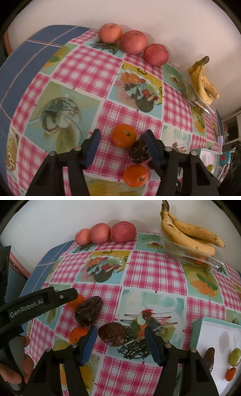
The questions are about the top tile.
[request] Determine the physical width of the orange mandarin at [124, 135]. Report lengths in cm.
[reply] 3.6
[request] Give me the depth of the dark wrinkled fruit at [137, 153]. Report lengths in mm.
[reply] 115
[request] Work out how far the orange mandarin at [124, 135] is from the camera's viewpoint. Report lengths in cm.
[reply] 12.0
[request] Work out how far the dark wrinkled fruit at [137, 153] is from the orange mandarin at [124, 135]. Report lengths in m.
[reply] 0.031
